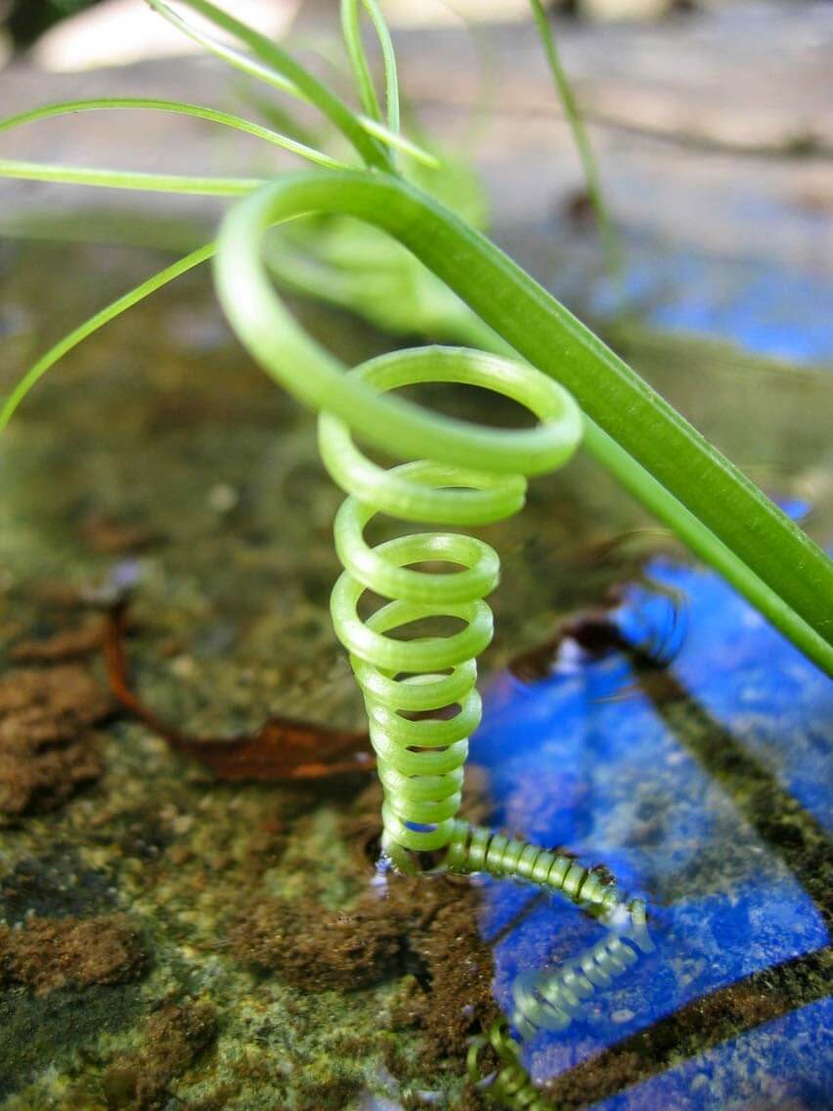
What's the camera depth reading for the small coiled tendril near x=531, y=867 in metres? About 0.147m.
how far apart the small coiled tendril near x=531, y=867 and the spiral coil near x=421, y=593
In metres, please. About 0.034m.
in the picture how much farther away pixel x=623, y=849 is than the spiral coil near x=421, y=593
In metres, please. About 0.025m.
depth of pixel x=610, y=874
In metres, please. About 0.147m.
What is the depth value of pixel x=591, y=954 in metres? About 0.140m.
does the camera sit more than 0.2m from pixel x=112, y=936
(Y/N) N.
